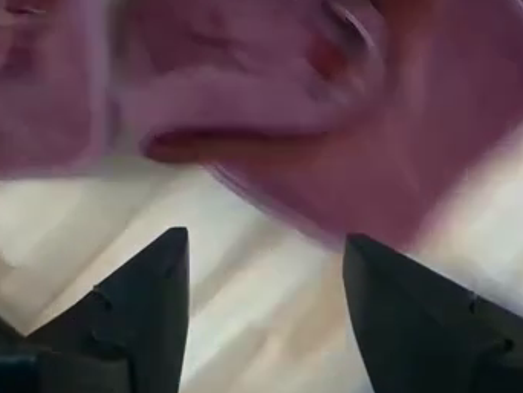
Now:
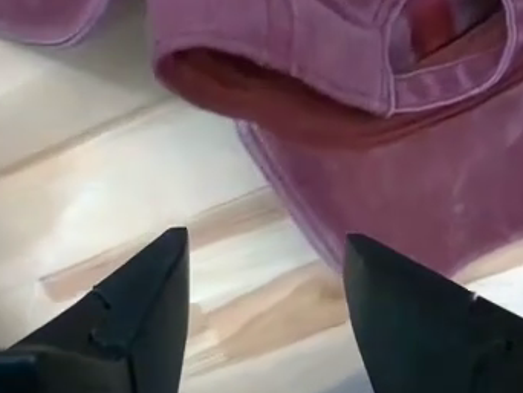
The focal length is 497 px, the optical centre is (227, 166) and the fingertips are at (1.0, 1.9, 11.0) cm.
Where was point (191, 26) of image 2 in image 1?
[157, 121]
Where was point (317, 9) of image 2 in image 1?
[242, 79]
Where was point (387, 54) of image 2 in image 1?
[305, 90]
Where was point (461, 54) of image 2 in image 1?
[356, 70]
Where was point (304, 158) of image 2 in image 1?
[269, 177]
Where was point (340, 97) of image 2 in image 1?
[279, 131]
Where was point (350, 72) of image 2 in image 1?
[281, 111]
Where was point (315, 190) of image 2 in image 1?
[285, 196]
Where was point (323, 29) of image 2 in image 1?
[251, 90]
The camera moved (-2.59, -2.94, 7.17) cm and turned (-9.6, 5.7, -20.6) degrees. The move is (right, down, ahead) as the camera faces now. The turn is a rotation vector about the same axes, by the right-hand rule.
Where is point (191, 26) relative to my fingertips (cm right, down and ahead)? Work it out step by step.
Same point in image 1: (157, 121)
Lens distortion: small
Without the rotation = (157, 121) rotated by (9.6, -5.7, 20.6) degrees = (140, 3)
Parallax in x = 140 - 191 = -51 px
Pixels from centre = 140 - 227 = -87 px
Depth = (focal length * move right - pixels from centre * move ahead) / parallax = (497 * (-2.59) - (-87) * 7.17) / (-51) = (-1287.23 - (-623.79)) / (-51) = -663.44 / (-51) = 13.0 cm
Right of the camera = (x - centre x) * depth / focal length = (191 - 227) * 13.0 / 497 = -0.9 cm
Down from the camera = (y - centre y) * depth / focal length = (26 - 166) * 13.0 / 497 = -3.7 cm
From the fingertips = (right, down, depth) - fingertips = (-0.9, -3.7, 13.0) - (1.0, 1.9, 11.0) = (-1.9, -5.6, 2.0) cm
If I closed now, would that point be between the fingertips? no
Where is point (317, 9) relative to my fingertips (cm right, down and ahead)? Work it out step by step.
Same point in image 1: (242, 79)
Lens distortion: small
Without the rotation = (242, 79) rotated by (9.6, -5.7, 20.6) degrees = (239, -6)
Parallax in x = 239 - 317 = -78 px
Pixels from centre = 239 - 227 = 12 px
Depth = (focal length * move right - pixels from centre * move ahead) / parallax = (497 * (-2.59) - 12 * 7.17) / (-78) = (-1287.23 - 86.04) / (-78) = -1373.27 / (-78) = 17.6 cm
Right of the camera = (x - centre x) * depth / focal length = (317 - 227) * 17.6 / 497 = 3.2 cm
Down from the camera = (y - centre y) * depth / focal length = (9 - 166) * 17.6 / 497 = -5.6 cm
From the fingertips = (right, down, depth) - fingertips = (3.2, -5.6, 17.6) - (1.0, 1.9, 11.0) = (2.2, -7.5, 6.6) cm
If I closed now, would that point be between the fingertips? no
